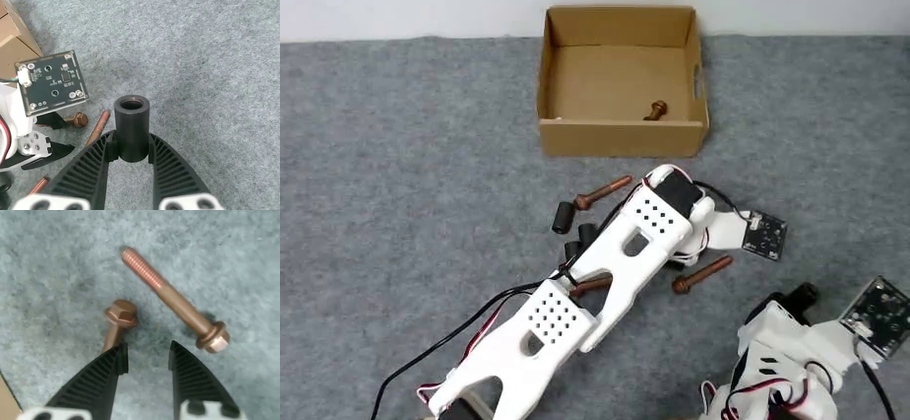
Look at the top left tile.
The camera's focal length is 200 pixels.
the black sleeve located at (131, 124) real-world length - 4.3 centimetres
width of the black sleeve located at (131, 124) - 2.0 centimetres
